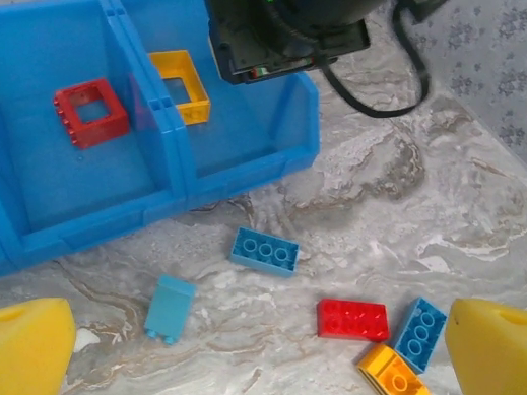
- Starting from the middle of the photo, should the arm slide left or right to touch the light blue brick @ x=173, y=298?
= left
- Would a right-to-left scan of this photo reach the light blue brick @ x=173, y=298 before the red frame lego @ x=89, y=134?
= yes
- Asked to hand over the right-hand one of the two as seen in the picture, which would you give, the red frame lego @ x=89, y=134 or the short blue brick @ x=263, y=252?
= the short blue brick
